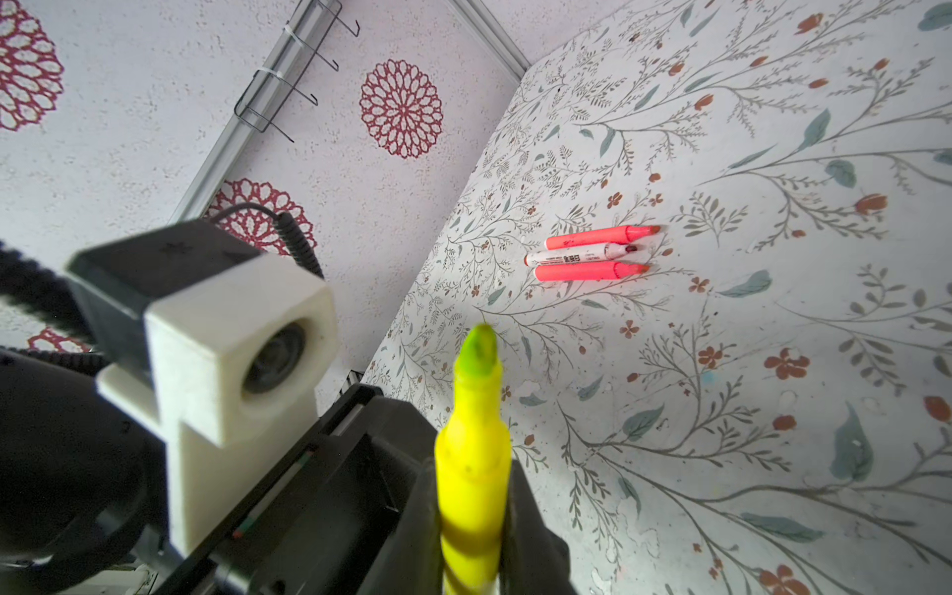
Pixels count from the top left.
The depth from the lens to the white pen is 30.3cm.
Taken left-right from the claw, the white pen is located 11.3cm right.
